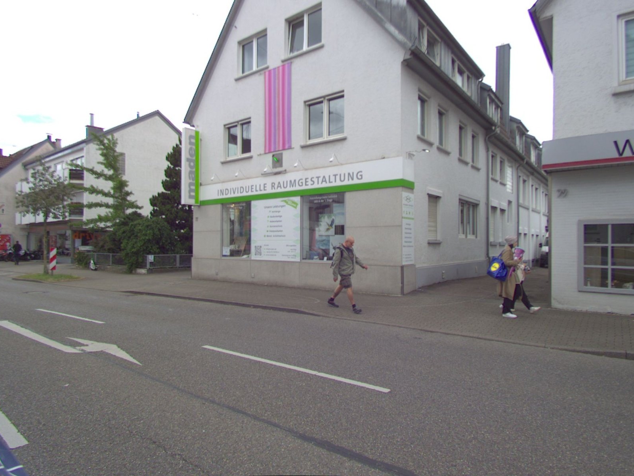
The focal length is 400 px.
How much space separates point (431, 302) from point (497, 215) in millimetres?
11947

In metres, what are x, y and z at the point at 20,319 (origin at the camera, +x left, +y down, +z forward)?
(6.11, 1.64, 7.85)

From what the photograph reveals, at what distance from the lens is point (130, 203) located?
26.8 metres

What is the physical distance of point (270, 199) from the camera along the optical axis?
14.1m

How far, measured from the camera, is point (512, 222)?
74.6ft

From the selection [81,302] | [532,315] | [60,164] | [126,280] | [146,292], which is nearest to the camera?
[532,315]

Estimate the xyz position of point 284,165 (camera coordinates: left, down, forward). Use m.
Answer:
(1.15, -2.48, 13.79)

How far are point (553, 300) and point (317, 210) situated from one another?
8780 mm

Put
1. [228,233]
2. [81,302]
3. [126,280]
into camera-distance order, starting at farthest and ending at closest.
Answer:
[126,280]
[228,233]
[81,302]

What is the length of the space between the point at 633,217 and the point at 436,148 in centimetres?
621

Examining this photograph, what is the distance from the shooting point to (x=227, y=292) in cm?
1278

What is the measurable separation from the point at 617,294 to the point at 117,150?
33.0 meters

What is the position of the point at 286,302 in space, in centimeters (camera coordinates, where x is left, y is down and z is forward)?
(82, 165, 1043)

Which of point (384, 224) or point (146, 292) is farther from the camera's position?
point (146, 292)

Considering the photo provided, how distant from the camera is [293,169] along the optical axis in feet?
44.5

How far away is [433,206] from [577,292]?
546 centimetres

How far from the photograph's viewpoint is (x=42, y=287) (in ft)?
50.9

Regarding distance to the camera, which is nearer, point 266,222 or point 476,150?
point 266,222

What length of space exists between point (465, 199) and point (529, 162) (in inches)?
438

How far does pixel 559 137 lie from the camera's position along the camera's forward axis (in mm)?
9028

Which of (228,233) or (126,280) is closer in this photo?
(228,233)

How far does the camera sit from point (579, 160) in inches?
327

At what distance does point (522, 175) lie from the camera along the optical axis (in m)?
25.6
